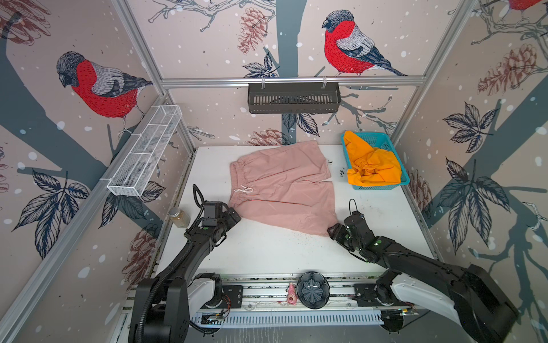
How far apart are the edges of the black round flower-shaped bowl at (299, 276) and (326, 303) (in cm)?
11.8
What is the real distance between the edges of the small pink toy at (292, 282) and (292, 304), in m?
0.068
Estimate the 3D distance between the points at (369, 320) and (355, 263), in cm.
18.1
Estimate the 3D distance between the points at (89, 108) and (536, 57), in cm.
123.4
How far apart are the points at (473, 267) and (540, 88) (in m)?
0.483
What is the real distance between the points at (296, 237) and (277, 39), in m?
0.826
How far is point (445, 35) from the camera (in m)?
0.804
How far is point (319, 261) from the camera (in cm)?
82.6
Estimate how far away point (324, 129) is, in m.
1.193
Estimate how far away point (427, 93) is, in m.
0.964
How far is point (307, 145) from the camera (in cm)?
121.7
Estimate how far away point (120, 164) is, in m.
0.681
